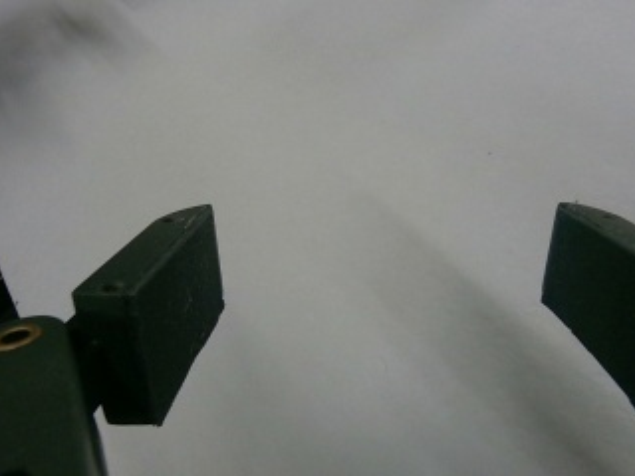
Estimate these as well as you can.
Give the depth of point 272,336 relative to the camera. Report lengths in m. 0.16 m
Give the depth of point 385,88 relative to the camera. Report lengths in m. 0.20 m
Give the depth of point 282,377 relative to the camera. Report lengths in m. 0.15 m
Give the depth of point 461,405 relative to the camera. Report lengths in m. 0.12 m
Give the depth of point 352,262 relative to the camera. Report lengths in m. 0.16 m
